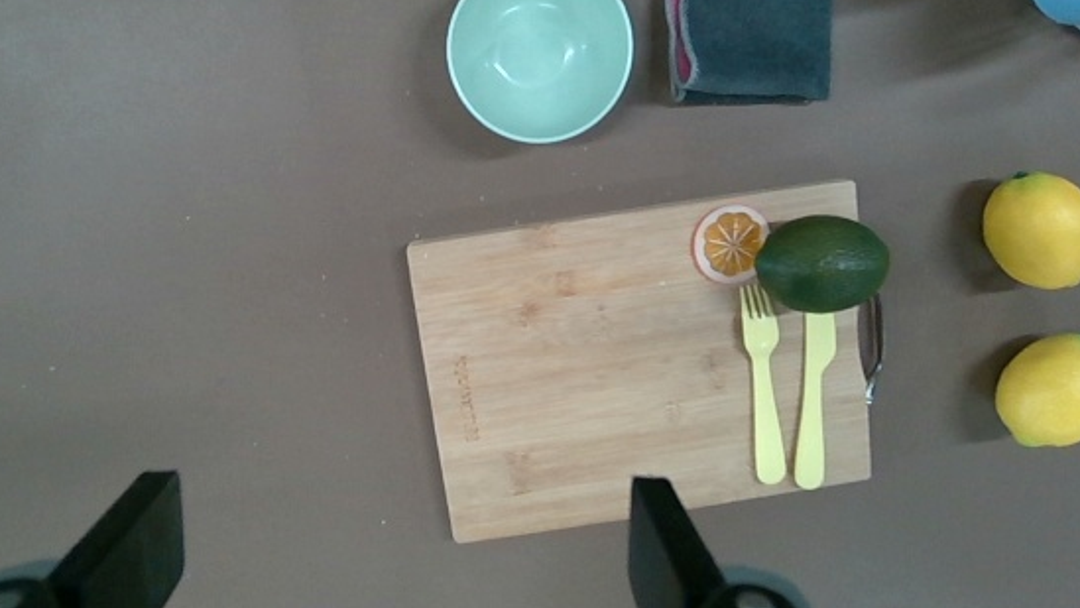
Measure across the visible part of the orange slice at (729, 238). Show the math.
Real size ≈ 5.7 cm
Edge pixels: (715, 281), (740, 206)
Size in pixels = √((740 − 715)² + (281 − 206)²) = 79 px
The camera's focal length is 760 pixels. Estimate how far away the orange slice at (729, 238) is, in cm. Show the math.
Depth = focal length × real size / size in pixels = 760 × 5.7 / 79 = 54.8 cm
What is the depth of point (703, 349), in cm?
56.5
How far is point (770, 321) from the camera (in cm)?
55.4
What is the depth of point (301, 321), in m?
0.568
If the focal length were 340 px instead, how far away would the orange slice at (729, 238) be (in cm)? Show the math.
Depth = focal length × real size / size in pixels = 340 × 5.7 / 79 = 24.5 cm
